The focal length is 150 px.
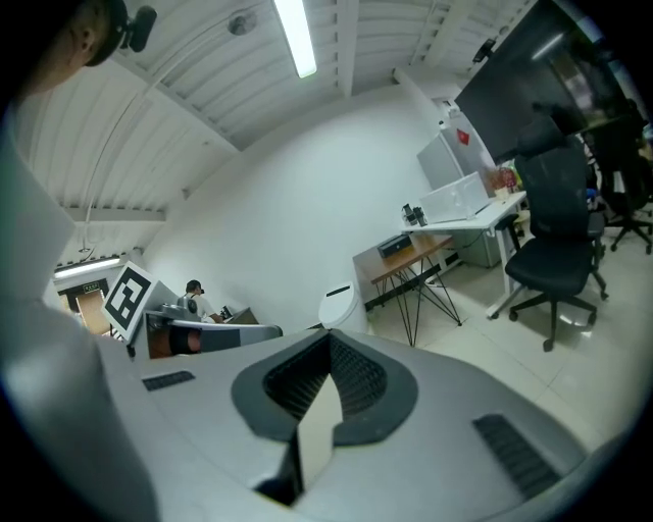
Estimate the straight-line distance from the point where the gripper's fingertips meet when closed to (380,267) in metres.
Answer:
0.959

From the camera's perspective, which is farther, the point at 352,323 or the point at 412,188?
the point at 412,188

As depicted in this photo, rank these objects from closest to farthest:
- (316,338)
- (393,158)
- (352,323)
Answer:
(316,338)
(352,323)
(393,158)

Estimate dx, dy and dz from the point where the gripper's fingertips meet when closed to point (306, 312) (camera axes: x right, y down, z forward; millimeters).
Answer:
(-276, 698, 1845)

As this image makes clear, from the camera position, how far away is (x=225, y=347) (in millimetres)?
119

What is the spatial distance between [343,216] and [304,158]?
0.877m

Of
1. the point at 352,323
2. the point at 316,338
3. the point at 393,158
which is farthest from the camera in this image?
the point at 393,158

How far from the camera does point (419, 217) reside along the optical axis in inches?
51.08

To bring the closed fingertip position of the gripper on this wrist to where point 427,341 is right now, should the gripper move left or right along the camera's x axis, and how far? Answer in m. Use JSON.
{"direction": "right", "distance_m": 0.796}

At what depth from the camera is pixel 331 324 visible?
127.1 cm

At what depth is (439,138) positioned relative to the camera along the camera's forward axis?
41.93 inches

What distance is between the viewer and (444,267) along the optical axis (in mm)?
1656

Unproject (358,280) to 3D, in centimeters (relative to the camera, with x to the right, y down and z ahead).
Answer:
(37.6, 31.2, 186.4)

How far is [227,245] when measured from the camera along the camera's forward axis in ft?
6.250

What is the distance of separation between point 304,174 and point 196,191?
1.730 m

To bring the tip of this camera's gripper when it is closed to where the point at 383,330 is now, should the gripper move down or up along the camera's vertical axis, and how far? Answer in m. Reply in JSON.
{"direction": "down", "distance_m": 0.709}

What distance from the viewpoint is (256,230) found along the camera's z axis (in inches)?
73.11

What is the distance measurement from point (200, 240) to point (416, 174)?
313.1cm

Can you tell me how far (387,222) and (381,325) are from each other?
3.853 feet

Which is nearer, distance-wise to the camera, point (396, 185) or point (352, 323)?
point (352, 323)

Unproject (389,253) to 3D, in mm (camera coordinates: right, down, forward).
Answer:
(458, -17, 1110)

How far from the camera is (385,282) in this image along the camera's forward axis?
1.771 metres

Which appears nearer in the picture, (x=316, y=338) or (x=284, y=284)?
(x=316, y=338)

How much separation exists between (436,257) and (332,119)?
7.243 feet

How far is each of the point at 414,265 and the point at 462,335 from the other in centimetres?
102.7

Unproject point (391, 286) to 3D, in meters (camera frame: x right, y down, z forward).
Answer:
(0.790, 0.394, 1.832)

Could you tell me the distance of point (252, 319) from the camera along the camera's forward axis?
1958 mm
